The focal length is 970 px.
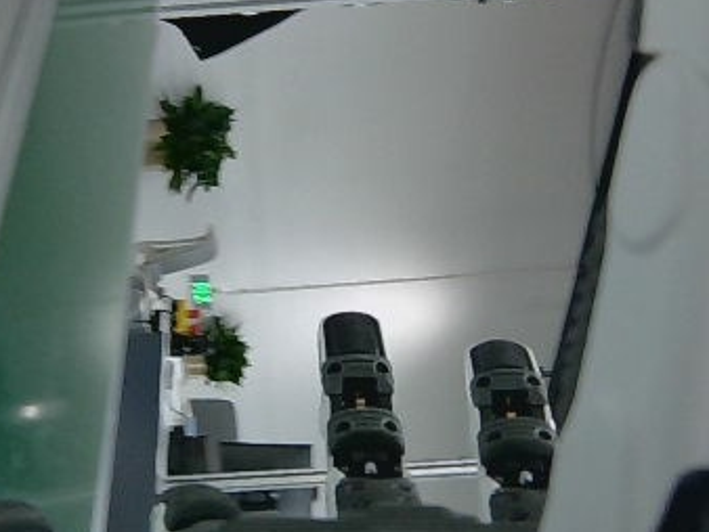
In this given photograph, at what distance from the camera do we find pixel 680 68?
0.13 m

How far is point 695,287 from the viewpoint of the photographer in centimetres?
11.1

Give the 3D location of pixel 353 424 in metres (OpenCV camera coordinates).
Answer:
(0.000, 0.040, 0.251)

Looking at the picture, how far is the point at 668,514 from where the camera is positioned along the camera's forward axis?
4.20 inches

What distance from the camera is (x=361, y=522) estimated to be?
10.9 cm

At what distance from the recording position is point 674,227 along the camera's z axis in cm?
11.5

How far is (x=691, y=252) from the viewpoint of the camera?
0.368 ft

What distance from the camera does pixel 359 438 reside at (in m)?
0.24

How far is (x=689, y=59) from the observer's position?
0.409 ft

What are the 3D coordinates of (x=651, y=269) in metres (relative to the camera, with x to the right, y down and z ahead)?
(0.034, 0.000, 0.115)

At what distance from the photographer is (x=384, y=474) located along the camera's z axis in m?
0.24
